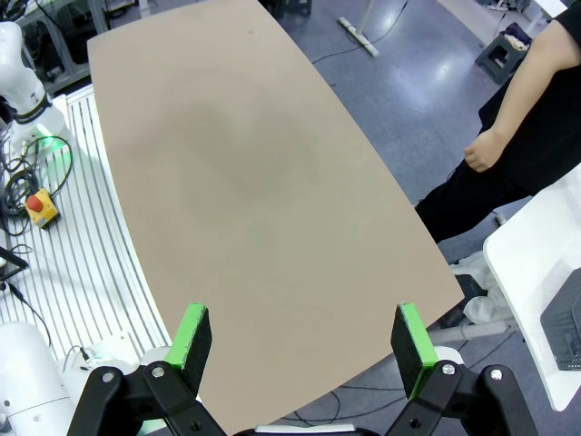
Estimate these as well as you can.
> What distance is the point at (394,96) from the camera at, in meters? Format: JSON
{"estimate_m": 2.090}
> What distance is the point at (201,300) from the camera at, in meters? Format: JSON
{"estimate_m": 0.601}
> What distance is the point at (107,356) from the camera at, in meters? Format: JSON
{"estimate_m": 0.635}
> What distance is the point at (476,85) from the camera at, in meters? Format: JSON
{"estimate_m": 2.335}
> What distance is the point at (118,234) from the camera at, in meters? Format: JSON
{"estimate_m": 0.757}
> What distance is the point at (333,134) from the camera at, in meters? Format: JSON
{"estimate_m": 0.780}
